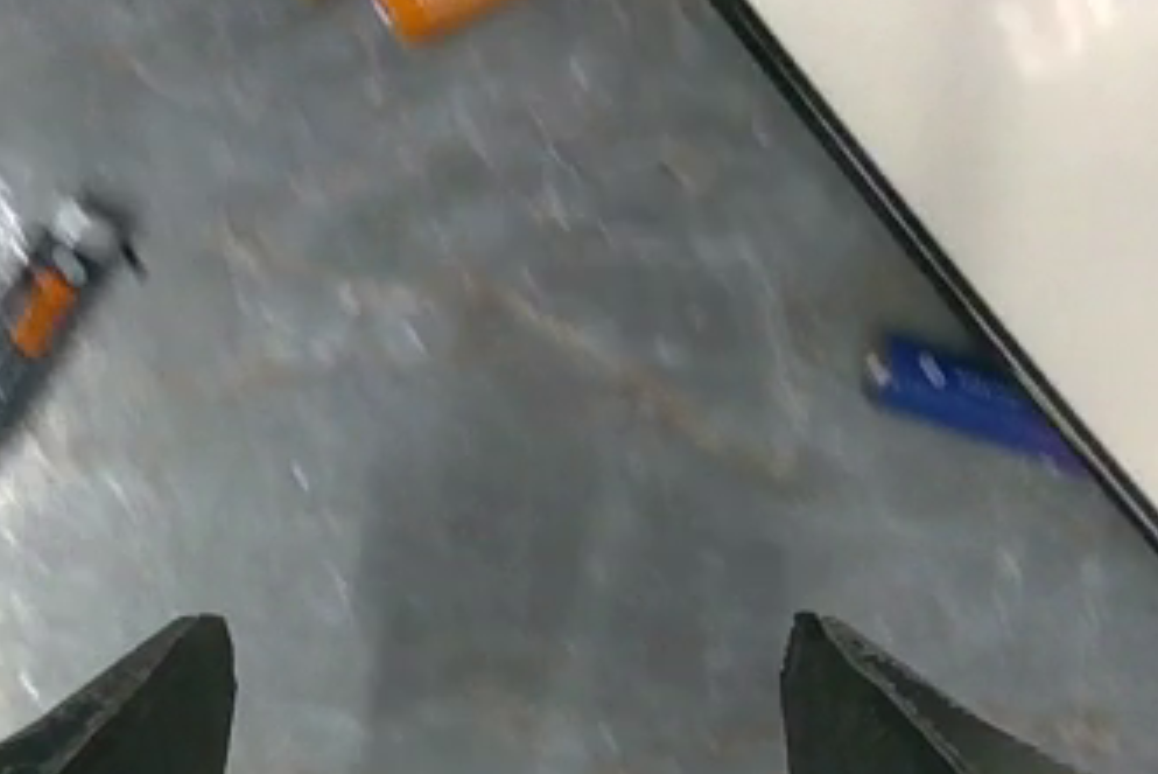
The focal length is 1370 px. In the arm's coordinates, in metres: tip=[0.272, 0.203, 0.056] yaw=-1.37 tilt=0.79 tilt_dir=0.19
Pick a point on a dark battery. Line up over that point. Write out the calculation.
Dark battery: at (82, 246)
Where the gripper would land: (499, 585)
Gap right in the picture ≈ -0.056 m
Gap up in the picture ≈ 0.047 m
Picture right, in the arm's axes = (cos(yaw), sin(yaw)) = (cos(-1.37), sin(-1.37)) = (0.199, -0.980)
Picture up, in the arm's axes = (-sin(yaw), cos(yaw)) = (0.980, 0.199)
Move = gap right × picture right + gap up × picture up = -0.056 × (0.199, -0.980) + 0.047 × (0.980, 0.199) = (0.035, 0.064) m
New position = tip + move = (0.272, 0.203) + (0.035, 0.064) = (0.307, 0.267) m
Distance to move = √(0.035² + 0.064²) = 0.073 m
Lined up already (within 0.02 m)? 0.073 ≥ 0.02, so no
